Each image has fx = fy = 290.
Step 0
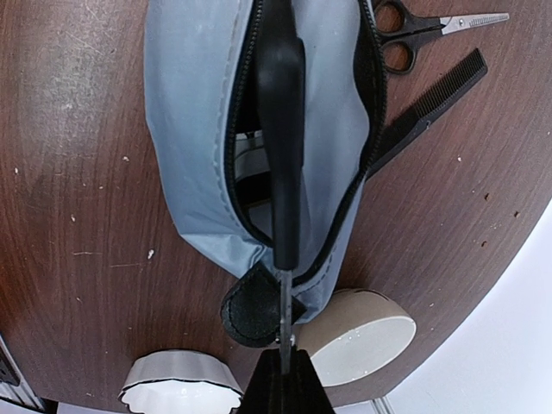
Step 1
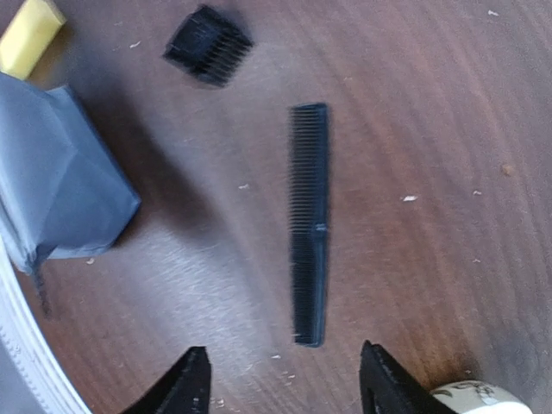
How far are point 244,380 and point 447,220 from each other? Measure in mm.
199

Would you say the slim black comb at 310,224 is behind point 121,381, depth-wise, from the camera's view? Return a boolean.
false

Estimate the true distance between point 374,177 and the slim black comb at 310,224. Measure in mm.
53

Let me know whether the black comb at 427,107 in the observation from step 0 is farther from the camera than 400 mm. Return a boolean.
false

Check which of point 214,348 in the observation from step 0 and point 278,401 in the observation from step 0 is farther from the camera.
point 214,348 in the observation from step 0

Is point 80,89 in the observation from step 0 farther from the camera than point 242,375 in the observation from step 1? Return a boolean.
false

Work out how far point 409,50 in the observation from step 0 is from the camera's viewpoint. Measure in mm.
165

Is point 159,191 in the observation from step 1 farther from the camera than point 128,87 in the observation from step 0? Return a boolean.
true

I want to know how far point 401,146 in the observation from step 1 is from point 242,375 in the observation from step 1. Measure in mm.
212

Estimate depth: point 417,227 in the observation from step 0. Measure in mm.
260

